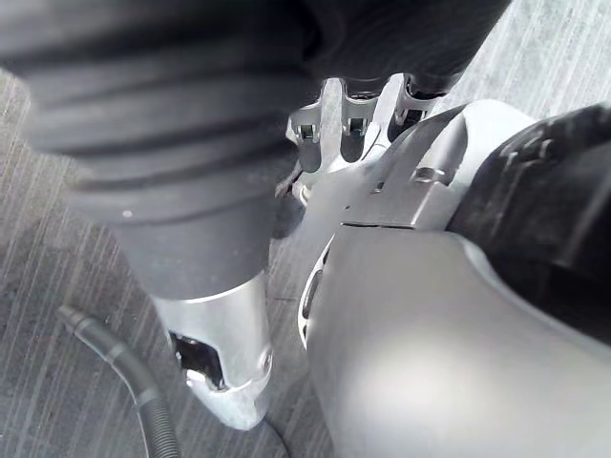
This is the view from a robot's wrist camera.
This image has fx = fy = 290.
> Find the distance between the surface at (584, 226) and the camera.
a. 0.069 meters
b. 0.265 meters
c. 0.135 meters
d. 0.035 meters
a.
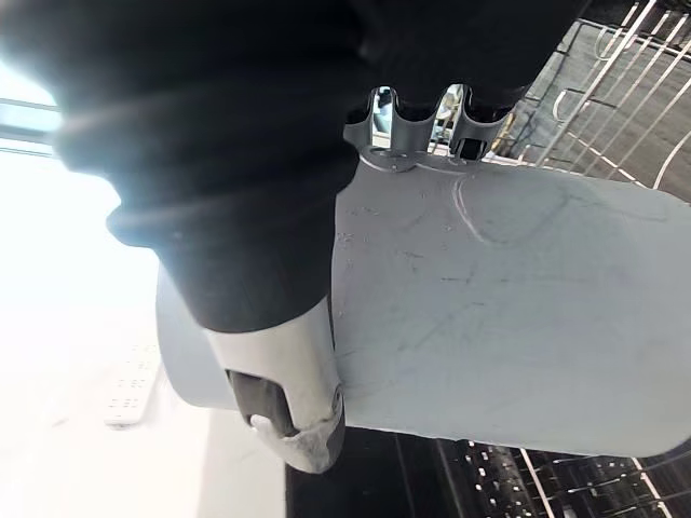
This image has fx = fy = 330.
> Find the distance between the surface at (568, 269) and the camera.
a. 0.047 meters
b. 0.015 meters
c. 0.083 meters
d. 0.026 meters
c.
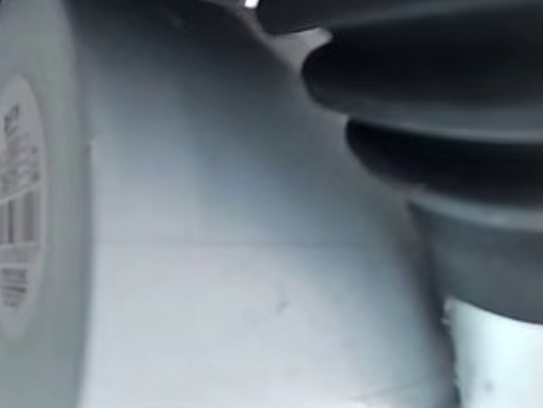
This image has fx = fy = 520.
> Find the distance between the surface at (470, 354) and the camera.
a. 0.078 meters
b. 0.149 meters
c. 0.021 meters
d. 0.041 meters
a.
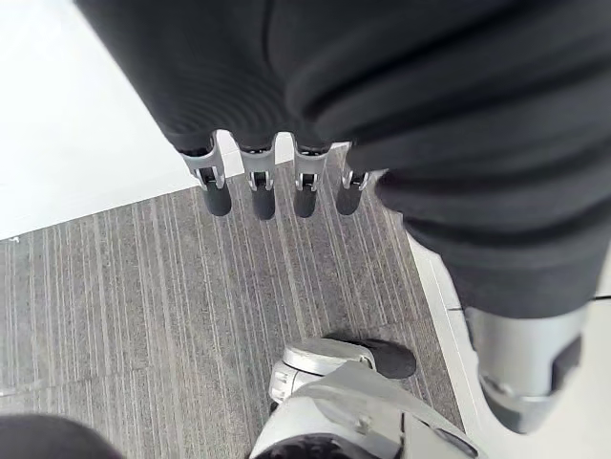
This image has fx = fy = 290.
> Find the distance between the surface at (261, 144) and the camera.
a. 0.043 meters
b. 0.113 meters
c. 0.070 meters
b.
